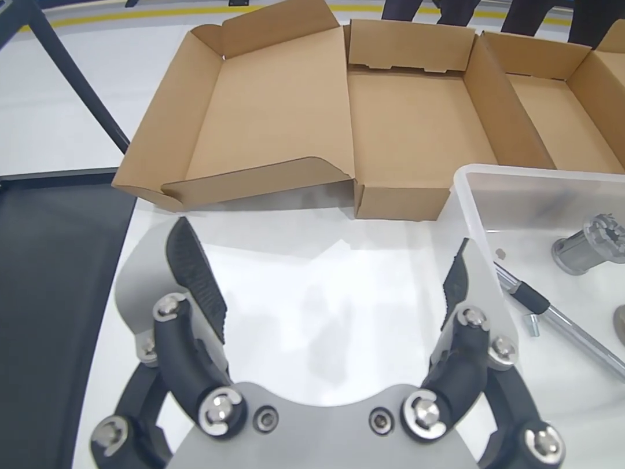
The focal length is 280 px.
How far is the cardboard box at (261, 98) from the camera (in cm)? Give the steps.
True size ≈ 25.0 cm
Endpoints: (142, 121), (346, 83)
Apparent size = √((346 − 142)² + (121 − 83)²) = 208 px
Depth = focal length × true size / apparent size = 280 × 25.0 / 208 = 33.7 cm
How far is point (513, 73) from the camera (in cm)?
47.4
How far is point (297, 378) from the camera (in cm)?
25.0
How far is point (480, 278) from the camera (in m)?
0.10
